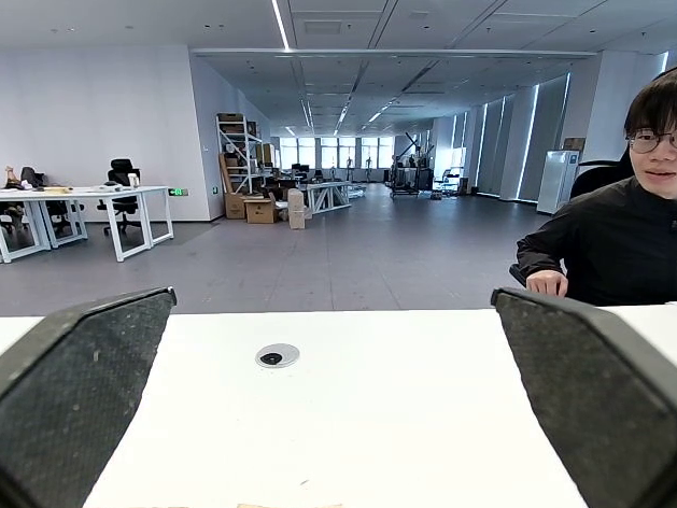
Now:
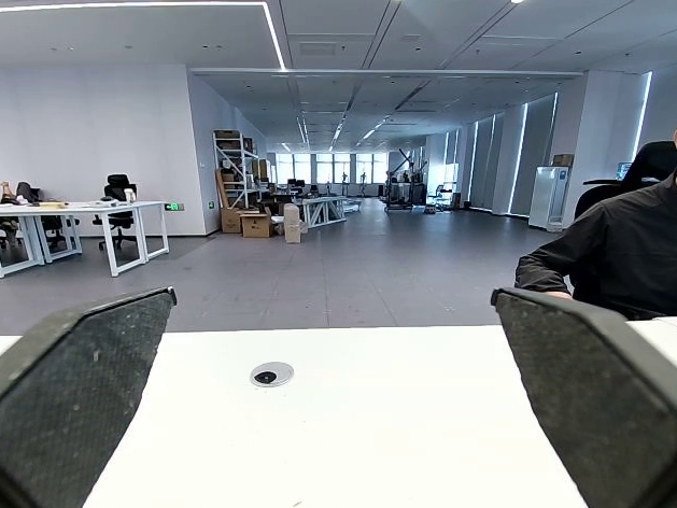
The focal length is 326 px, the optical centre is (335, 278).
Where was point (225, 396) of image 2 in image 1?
[231, 377]
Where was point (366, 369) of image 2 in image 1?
[372, 352]
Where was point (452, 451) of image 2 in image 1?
[460, 433]
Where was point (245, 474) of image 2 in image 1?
[252, 453]
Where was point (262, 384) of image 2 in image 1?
[267, 365]
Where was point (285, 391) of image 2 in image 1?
[291, 372]
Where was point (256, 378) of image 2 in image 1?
[262, 359]
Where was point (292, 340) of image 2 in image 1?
[297, 323]
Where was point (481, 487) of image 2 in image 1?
[490, 468]
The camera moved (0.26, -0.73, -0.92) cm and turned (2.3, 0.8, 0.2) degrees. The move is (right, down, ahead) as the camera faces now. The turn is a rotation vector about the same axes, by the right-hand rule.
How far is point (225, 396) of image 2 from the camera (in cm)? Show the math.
In image 1: (231, 377)
Lens distortion: small
With the camera's turn undone = (231, 377) rotated by (-2.3, -0.8, -0.2) degrees = (225, 392)
Disparity in y = 392 - 396 = -4 px, too small to triangulate
Depth by eye ~ 40.0 cm
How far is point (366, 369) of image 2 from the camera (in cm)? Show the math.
In image 1: (372, 352)
Lens distortion: small
With the camera's turn undone = (372, 352) rotated by (-2.3, -0.8, -0.2) degrees = (368, 366)
Disparity in y = 366 - 369 = -3 px, too small to triangulate
Depth by eye ~ 44.8 cm
